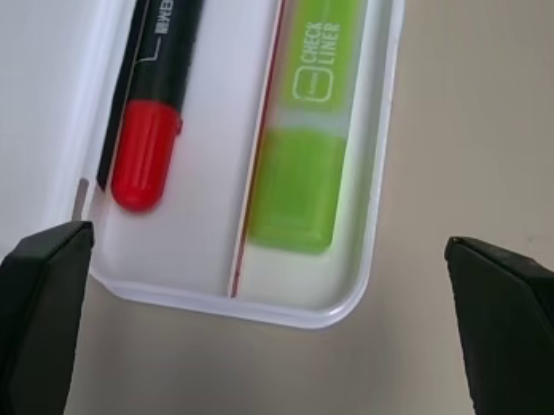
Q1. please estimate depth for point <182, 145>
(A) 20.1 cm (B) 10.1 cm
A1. A

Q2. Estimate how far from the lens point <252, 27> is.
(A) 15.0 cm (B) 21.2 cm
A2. B

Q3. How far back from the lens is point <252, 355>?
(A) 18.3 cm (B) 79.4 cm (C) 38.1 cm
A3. A

